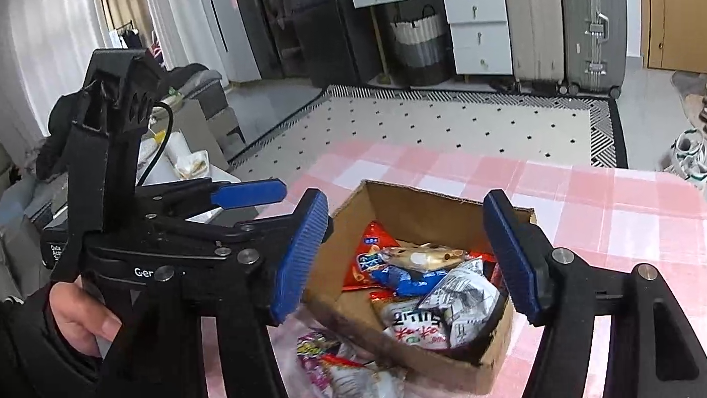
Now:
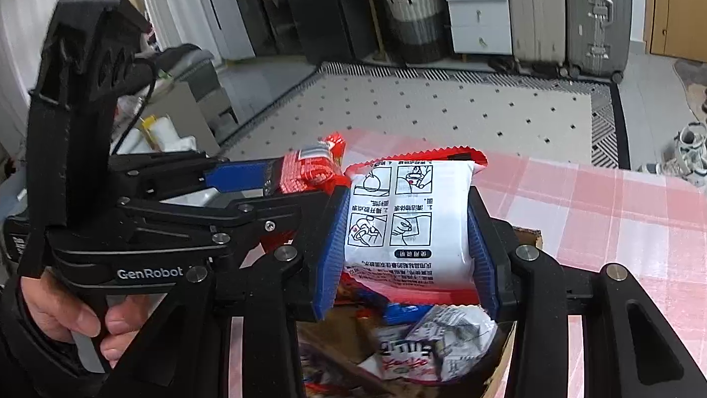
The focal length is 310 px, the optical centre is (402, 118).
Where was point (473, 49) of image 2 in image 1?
[475, 70]
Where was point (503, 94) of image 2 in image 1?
[504, 113]
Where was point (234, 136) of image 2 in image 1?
[242, 155]
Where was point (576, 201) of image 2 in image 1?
[571, 196]
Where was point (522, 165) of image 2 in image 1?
[520, 166]
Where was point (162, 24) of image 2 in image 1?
[169, 43]
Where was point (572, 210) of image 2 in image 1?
[567, 203]
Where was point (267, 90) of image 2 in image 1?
[273, 112]
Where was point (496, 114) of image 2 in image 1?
[498, 131]
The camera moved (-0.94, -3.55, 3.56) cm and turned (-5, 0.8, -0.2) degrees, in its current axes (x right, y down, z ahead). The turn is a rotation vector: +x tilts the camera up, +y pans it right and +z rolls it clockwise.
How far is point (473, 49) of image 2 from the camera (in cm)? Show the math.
In image 1: (475, 70)
Lens distortion: small
With the camera's turn undone = (475, 70) rotated by (5, -0.8, 0.2) degrees = (472, 42)
Parallax in y = 42 - 49 = -7 px, too small to triangulate
Depth ≈ 201.5 cm
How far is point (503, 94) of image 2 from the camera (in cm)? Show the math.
In image 1: (504, 113)
Lens distortion: small
With the camera's turn undone = (504, 113) rotated by (5, -0.8, 0.2) degrees = (500, 86)
Parallax in y = 86 - 94 = -8 px, too small to triangulate
Depth ≈ 171.9 cm
